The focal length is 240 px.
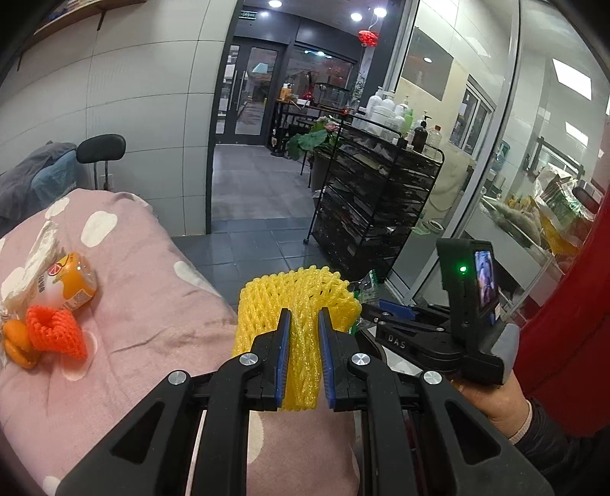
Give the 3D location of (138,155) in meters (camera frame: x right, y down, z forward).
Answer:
(-0.900, -0.541, 0.936)

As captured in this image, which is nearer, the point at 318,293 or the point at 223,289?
the point at 318,293

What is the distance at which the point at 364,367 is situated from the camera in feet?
0.24

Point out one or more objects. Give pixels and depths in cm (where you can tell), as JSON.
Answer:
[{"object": "yellow foam net", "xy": [296, 301]}, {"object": "pink blanket", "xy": [153, 275], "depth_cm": 22.2}]

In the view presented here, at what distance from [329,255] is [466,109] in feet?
7.24

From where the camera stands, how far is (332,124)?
225.9 cm

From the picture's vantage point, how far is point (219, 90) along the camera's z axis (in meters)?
0.91

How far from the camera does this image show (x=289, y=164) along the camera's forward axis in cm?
351.3

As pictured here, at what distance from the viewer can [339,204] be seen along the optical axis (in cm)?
128.5

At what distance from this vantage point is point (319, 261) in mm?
1493

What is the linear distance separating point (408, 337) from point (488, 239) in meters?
1.07

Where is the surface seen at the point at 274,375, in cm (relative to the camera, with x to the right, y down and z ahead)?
(-1.1, 4.1, 7.4)

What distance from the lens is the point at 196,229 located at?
139.6 centimetres

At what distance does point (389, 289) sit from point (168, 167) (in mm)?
1512

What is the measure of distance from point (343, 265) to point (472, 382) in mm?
1182

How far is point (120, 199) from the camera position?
1.029 ft

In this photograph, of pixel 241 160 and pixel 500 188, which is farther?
pixel 241 160

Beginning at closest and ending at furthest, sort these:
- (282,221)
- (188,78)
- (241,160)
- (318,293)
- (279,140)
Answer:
(318,293) → (188,78) → (282,221) → (241,160) → (279,140)
